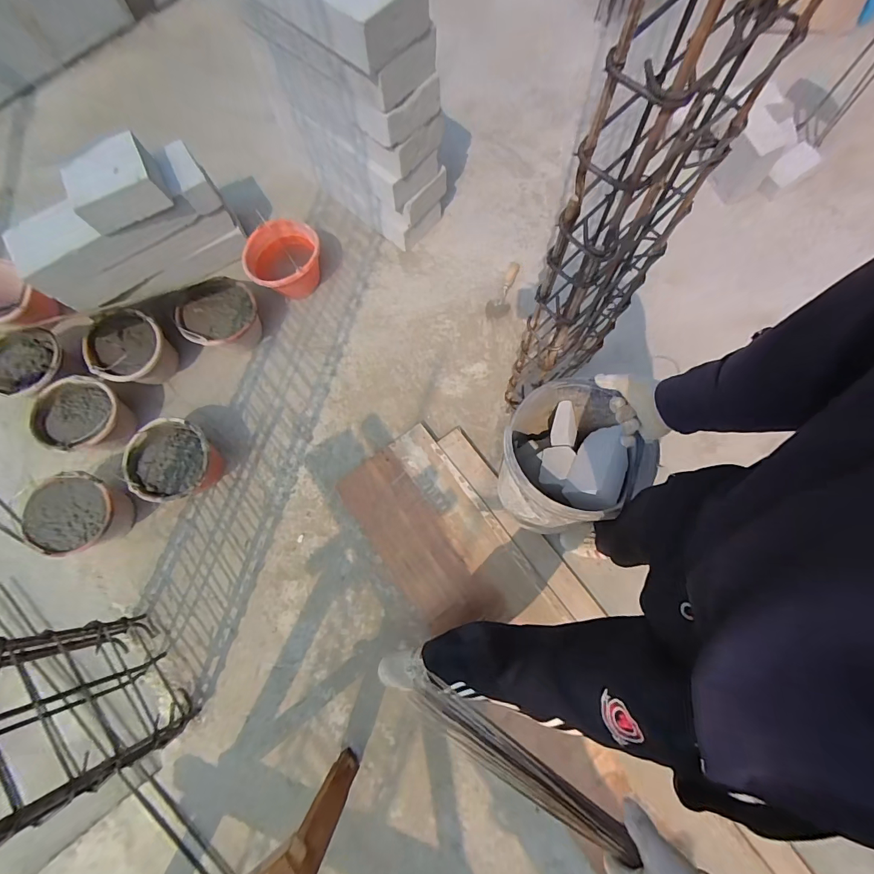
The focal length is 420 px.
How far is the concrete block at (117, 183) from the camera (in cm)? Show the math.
Opposite edges: (72, 206), (156, 164)
Physical span ≈ 27.0 cm
Apparent span = √((156 - 72)² + (206 - 164)²) = 94 px
Depth = focal length × physical span / apparent span = 420 × 27.0 / 94 = 120.6 cm
